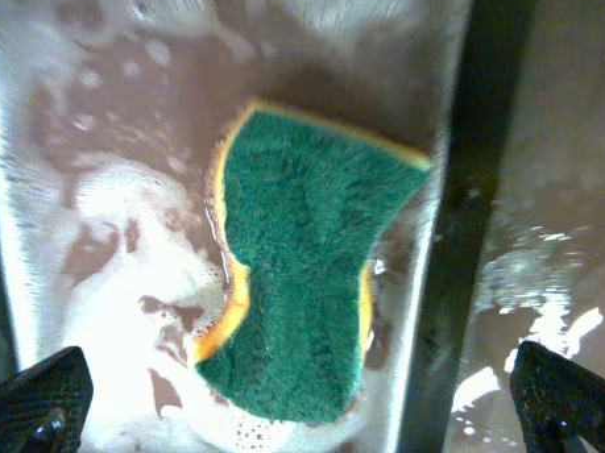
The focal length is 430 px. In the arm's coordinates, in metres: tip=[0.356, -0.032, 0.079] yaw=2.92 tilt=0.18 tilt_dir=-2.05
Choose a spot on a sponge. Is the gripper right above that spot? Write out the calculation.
Sponge: at (303, 282)
Going straight down, the gripper lands at: (295, 266)
Offset right in the picture ≈ 0.003 m
Offset up in the picture ≈ -0.006 m
Picture right, in the arm's axes = (cos(yaw), sin(yaw)) = (cos(2.92), sin(2.92)) = (-0.976, 0.220)
Picture up, in the arm's axes = (-sin(yaw), cos(yaw)) = (-0.220, -0.976)
Move = offset right × picture right + offset up × picture up = 0.003 × (-0.976, 0.220) + (-0.006) × (-0.220, -0.976) = (-0.002, 0.007) m
Goal = tip + move = (0.356, -0.032) + (-0.002, 0.007) = (0.354, -0.025) m
Length of the move = √((-0.002)² + 0.007²) = 0.007 m
Lined up (within 0.02 m)? 0.007 < 0.02, so yes
